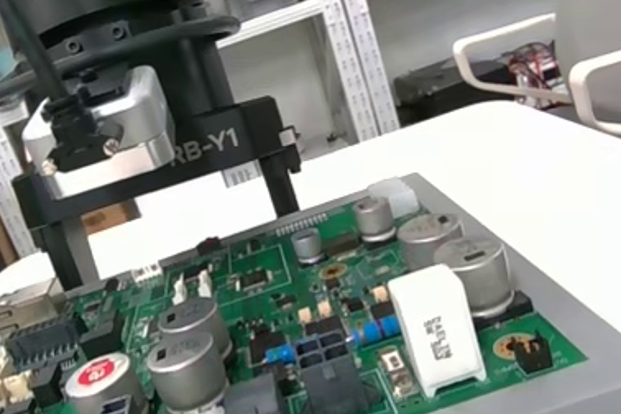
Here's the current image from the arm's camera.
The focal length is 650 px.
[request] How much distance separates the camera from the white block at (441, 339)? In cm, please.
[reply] 14.6 centimeters from the camera.
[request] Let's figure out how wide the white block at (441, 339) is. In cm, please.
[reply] About 1.6 centimeters across.
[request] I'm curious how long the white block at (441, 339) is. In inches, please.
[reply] Somewhere around 1.1 inches.
